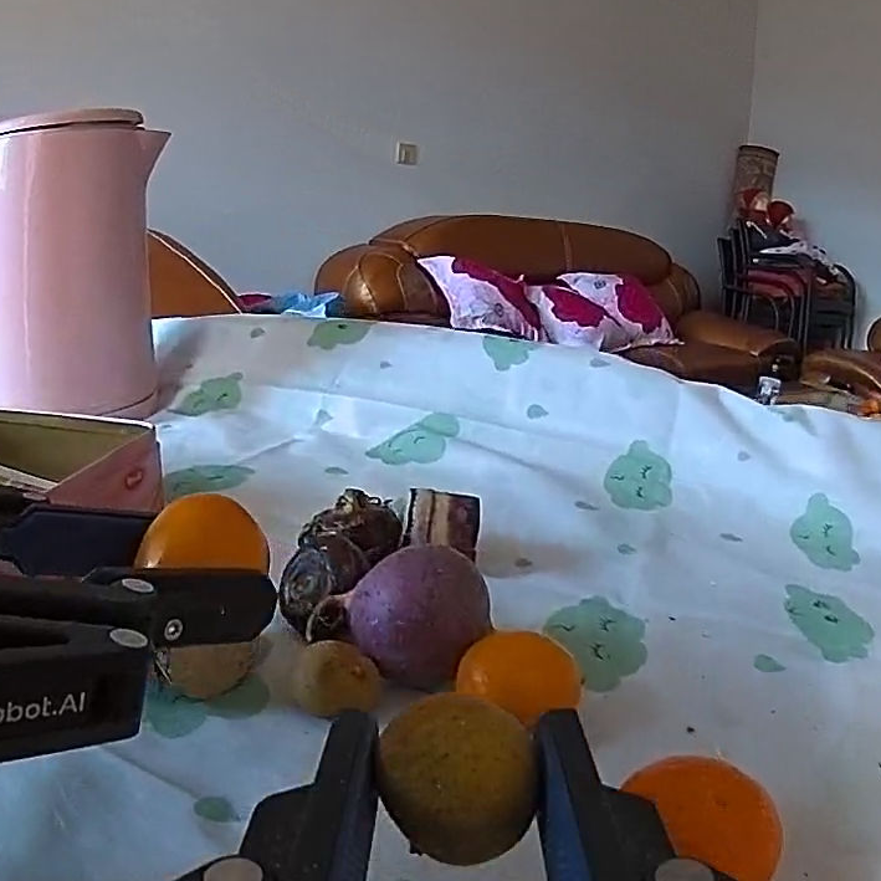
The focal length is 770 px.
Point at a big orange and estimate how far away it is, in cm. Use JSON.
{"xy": [201, 533], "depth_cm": 18.7}
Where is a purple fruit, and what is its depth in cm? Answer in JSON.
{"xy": [423, 600], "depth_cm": 24.7}
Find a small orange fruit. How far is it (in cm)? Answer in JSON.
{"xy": [720, 814], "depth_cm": 17.2}
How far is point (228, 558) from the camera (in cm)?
18.8
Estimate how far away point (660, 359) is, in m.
2.89
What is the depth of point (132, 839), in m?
0.19
